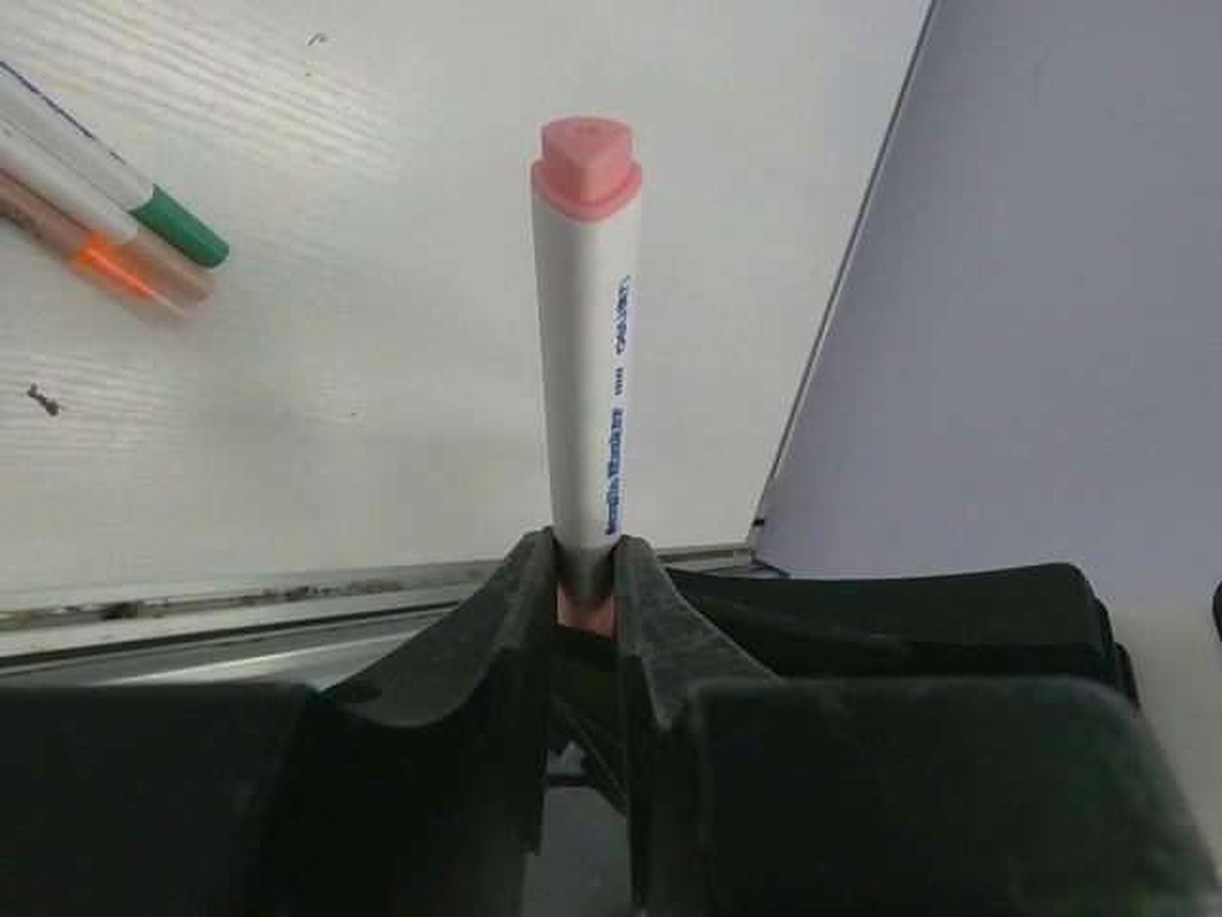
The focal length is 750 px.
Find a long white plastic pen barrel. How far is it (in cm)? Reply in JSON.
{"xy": [587, 176], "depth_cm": 8.1}
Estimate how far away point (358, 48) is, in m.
0.282
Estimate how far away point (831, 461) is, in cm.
69.1
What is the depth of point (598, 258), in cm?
8.7
